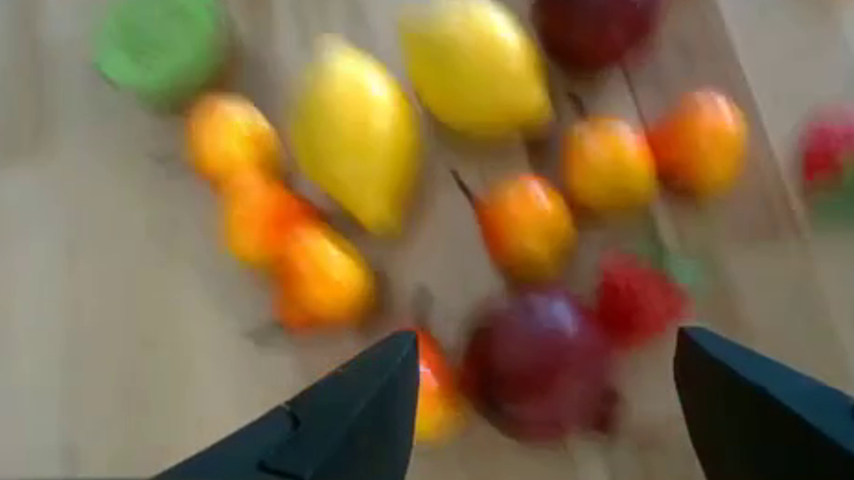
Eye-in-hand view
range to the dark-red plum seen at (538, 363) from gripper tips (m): 0.06
